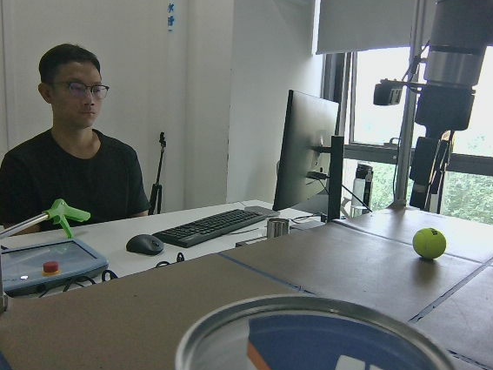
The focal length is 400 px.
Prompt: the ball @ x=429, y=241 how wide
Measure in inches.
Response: 2.6 inches

